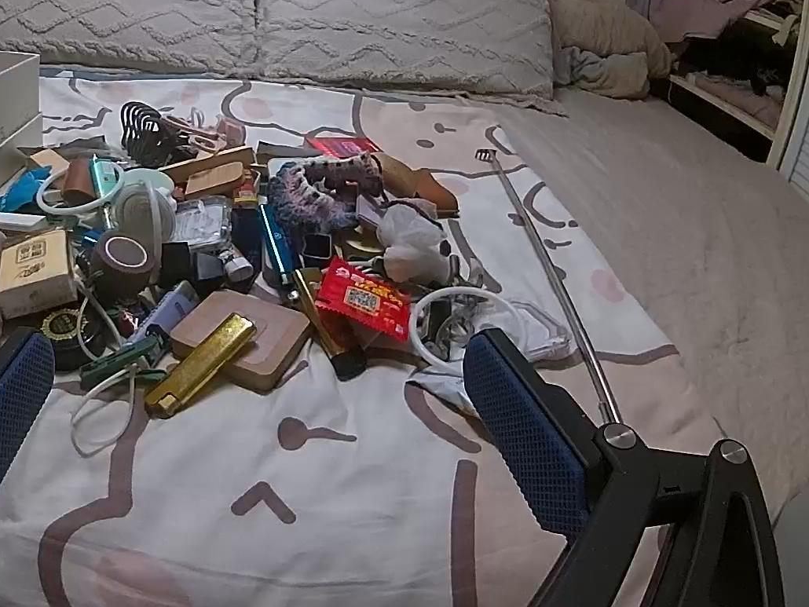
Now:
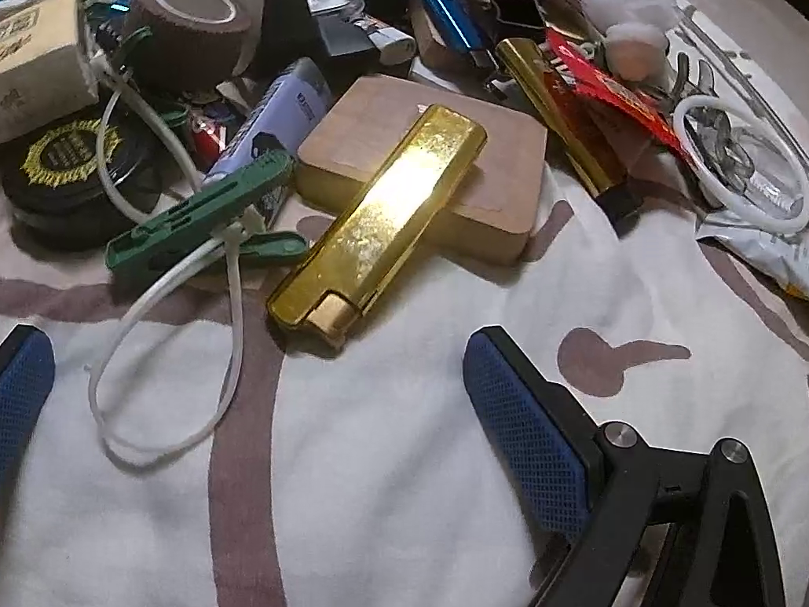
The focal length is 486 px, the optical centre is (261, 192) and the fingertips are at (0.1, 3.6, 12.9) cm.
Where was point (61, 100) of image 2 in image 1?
[59, 298]
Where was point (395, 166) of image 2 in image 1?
[207, 342]
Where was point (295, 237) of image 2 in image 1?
[162, 372]
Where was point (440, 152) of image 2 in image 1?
[228, 337]
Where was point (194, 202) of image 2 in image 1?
[117, 353]
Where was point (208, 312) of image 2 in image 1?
[121, 398]
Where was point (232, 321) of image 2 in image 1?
[130, 402]
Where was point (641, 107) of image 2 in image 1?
[371, 308]
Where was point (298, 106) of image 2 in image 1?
[174, 308]
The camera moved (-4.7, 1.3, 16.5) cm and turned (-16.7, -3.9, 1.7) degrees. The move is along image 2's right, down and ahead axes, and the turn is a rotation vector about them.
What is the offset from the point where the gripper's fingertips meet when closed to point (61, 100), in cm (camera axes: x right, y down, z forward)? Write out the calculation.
Same point in image 1: (59, 298)
Lens distortion: too large to triangulate
Depth ≈ 14.6 cm
Right of the camera ≈ -6.5 cm
Down from the camera ≈ -3.0 cm
From the fingertips = (right, down, depth) - fingertips = (-6.5, -3.0, 14.6) - (0.1, 3.6, 12.9) = (-6.6, -6.6, 1.7) cm
If I closed now, would that point be between the fingertips? no
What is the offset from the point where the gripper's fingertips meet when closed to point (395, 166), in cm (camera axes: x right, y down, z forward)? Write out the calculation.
Same point in image 1: (207, 342)
Lens distortion: small
With the camera's turn undone = (207, 342) rotated by (16.7, 3.9, -1.7) degrees = (244, 196)
Shift in x = 244 - 395 = -151 px
Pixels from centre = 244 - 261 = -17 px
Depth = (focal length · move right - pixels from centre · move ahead) / shift = (486 · (-4.7) - (-17) · 16.5) / (-151) = (-2284.2 - (-280.5)) / (-151) = -2003.7 / (-151) = 13.3 cm
Right of the camera = (x - centre x) · depth / focal length = (395 - 261) · 13.3 / 486 = 3.7 cm
Down from the camera = (y - centre y) · depth / focal length = (166 - 192) · 13.3 / 486 = -0.7 cm
From the fingertips = (right, down, depth) - fingertips = (3.7, -0.7, 13.3) - (0.1, 3.6, 12.9) = (3.6, -4.3, 0.4) cm
If I closed now, would that point be between the fingertips? no
